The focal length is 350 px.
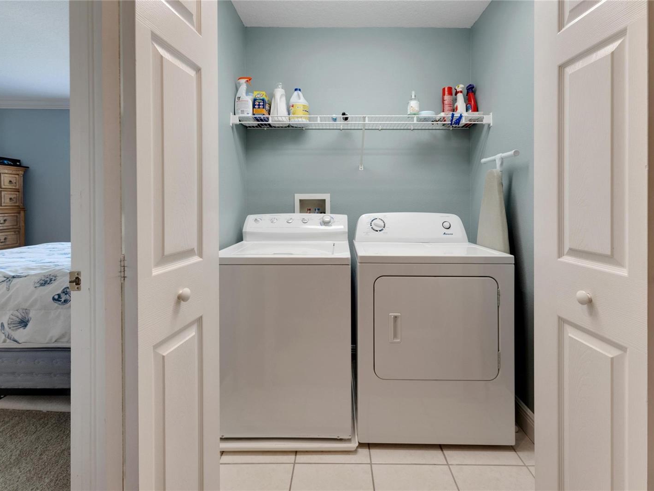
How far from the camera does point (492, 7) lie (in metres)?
2.10

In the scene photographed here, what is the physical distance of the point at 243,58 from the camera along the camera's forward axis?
7.94 ft

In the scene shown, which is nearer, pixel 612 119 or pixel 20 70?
pixel 612 119

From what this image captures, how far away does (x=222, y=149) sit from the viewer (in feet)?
6.69

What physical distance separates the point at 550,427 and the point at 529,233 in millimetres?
969

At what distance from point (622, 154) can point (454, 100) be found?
1.79m

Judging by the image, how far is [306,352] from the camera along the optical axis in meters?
1.65

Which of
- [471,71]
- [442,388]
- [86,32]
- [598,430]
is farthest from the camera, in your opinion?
[471,71]

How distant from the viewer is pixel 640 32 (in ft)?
2.36

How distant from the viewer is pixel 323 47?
2.44 meters

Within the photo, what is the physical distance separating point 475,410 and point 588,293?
985 mm

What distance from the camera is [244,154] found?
8.06ft

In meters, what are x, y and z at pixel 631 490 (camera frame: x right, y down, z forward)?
(0.70, 0.56, 0.79)

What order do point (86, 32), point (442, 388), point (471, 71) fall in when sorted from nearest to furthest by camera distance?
point (86, 32) < point (442, 388) < point (471, 71)

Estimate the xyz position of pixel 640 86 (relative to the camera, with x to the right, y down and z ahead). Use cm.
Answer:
(66, -34, 73)

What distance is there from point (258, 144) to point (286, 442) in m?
1.86

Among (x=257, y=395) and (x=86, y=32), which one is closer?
(x=86, y=32)

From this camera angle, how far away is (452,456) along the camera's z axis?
1.61 metres

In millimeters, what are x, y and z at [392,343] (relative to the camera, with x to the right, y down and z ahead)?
(309, 456, 1636)

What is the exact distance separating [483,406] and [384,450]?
1.66 feet

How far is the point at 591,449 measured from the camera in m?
0.90

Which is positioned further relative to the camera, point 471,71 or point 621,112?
point 471,71

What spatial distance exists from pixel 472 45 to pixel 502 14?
1.42 feet
